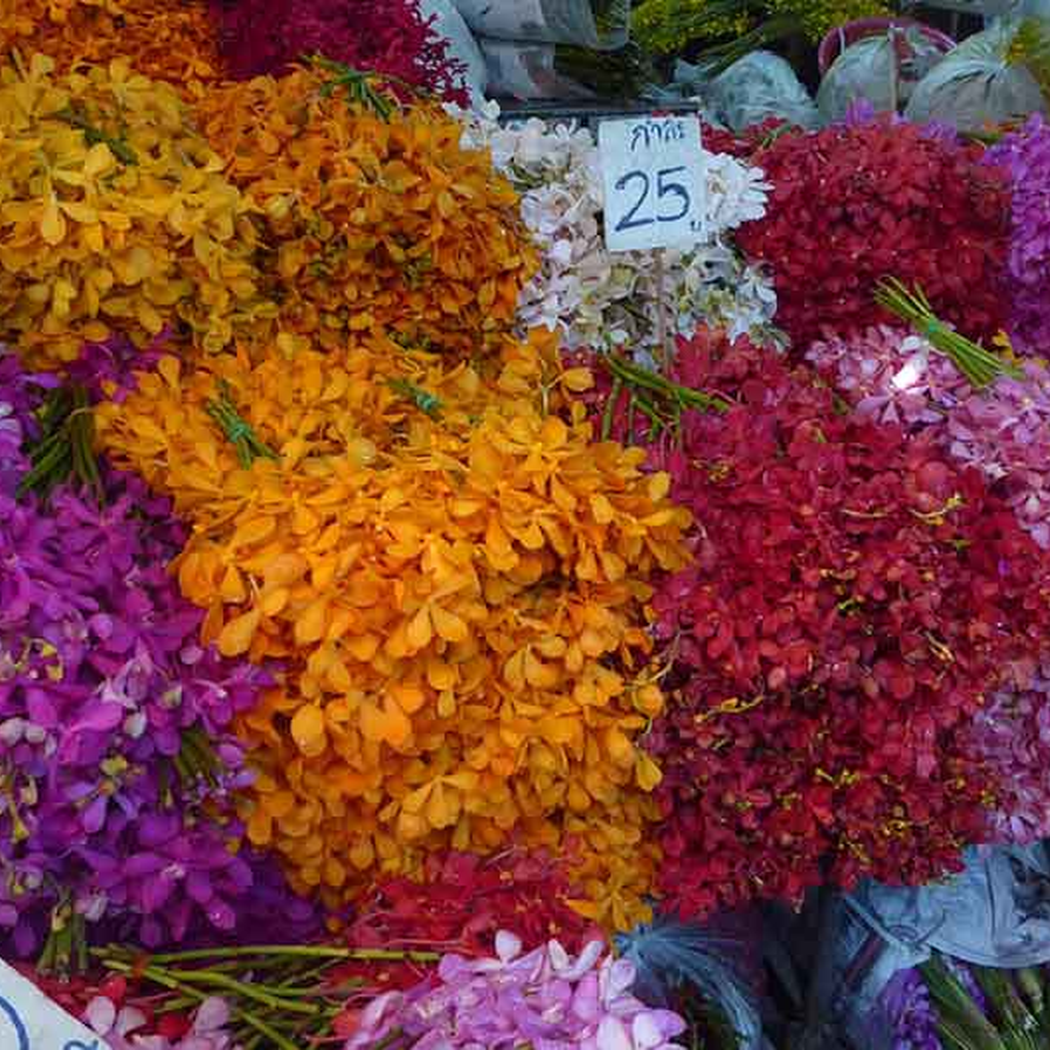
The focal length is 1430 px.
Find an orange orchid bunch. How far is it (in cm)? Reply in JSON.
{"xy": [422, 602], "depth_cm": 91.2}
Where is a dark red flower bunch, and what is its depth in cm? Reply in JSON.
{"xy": [832, 642], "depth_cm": 100.4}
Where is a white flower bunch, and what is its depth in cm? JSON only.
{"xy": [625, 279], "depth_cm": 133.8}
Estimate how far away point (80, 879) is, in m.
0.869
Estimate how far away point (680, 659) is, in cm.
100.2
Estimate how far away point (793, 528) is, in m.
1.004
